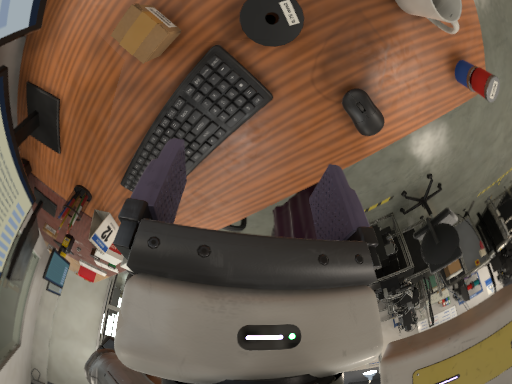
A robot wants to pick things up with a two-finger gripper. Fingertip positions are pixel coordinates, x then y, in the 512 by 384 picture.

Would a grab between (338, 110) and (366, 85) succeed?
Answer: Yes

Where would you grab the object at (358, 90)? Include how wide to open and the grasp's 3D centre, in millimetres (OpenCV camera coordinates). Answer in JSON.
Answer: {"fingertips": [[345, 122], [376, 99]], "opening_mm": 80, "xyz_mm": [201, -154, 311]}

